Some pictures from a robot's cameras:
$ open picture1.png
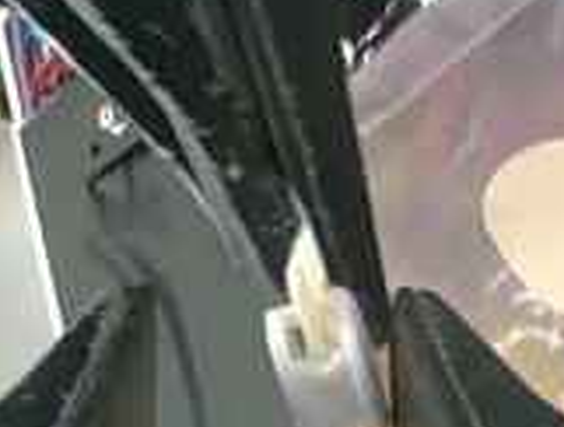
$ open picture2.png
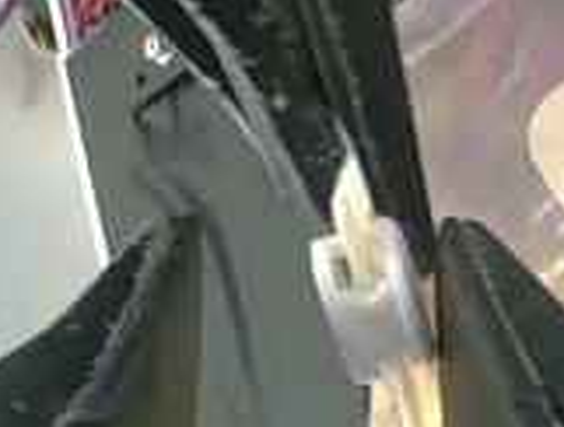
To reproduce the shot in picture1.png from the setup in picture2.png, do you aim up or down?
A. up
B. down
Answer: A.
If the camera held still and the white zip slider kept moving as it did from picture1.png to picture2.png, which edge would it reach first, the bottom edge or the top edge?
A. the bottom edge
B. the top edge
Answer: B.
